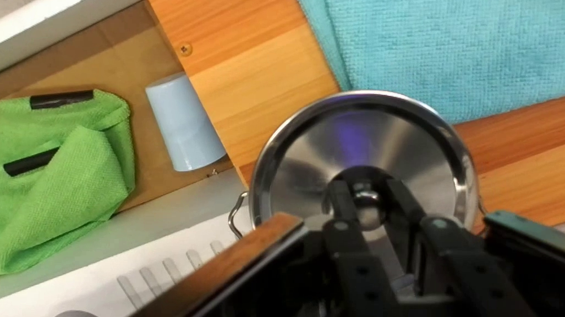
Q: So how far away from us is the silver lid at x=356, y=136 in this picture? I need it in meters. Round it. Tell me briefly.
A: Roughly 0.17 m from the viewpoint.
Q: If I drew a straight line from the silver lid at x=356, y=136 to the point at x=279, y=33, how long would it be? I need it in meters. Round it. Tell me briefly.
A: 0.08 m or so.
Q: Is the point at x=376, y=177 in front of the blue cloth at x=480, y=38, as seen from the camera?
A: yes
Q: Report the depth value at the point at x=279, y=33. I need it in meters. Round it. Tell me briefly.
A: Roughly 0.22 m from the viewpoint.
Q: Is the point at x=83, y=6 less than 0.2 m away from where the picture was taken?
A: no
Q: Tell which is farther away: the point at x=536, y=24 or the point at x=213, y=289. Tell me briefly.
A: The farther one is the point at x=536, y=24.
Q: Depth reading at the point at x=239, y=273? I need it in meters. Round it. Tell me briefly.
A: About 0.10 m.
Q: From the camera, how far is the point at x=545, y=299? I need it in meters. Round it. Tell me briefly.
A: That's 0.10 m.
